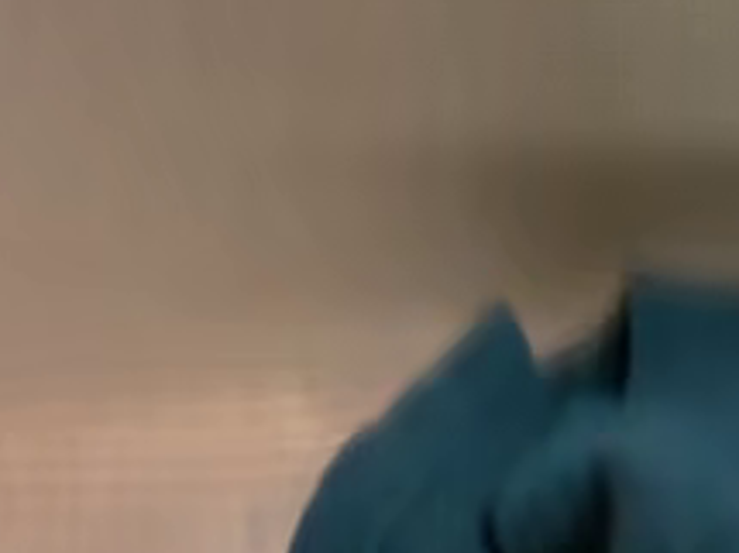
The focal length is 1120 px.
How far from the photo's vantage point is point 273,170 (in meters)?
0.383

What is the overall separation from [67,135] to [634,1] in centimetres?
17.9

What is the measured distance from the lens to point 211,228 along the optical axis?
417 mm

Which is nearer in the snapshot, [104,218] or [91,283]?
[104,218]

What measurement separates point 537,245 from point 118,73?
160mm

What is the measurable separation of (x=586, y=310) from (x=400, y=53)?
17.4cm

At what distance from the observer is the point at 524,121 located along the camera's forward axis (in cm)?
35.6

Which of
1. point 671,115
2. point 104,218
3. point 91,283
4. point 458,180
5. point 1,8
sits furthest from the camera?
point 91,283

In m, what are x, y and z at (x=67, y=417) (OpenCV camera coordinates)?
(-0.139, 0.067, 0.548)

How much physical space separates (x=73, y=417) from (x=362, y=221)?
0.696 ft

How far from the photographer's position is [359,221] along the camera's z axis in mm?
409

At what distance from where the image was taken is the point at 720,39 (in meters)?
0.320

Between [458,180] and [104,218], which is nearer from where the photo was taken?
[458,180]

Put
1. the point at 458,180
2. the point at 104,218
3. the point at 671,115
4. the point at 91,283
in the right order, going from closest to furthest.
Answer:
1. the point at 671,115
2. the point at 458,180
3. the point at 104,218
4. the point at 91,283

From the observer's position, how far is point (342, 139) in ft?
1.205

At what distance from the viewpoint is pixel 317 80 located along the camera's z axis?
345mm

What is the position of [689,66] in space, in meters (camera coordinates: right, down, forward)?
(0.096, -0.063, 0.331)

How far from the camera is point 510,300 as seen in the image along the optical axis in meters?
0.457

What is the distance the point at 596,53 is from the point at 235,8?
10.2 centimetres

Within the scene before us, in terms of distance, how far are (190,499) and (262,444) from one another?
0.133ft

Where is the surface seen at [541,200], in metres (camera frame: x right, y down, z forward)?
(0.061, -0.027, 0.394)

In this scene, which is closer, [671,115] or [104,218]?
[671,115]

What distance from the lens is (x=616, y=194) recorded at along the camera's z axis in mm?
388
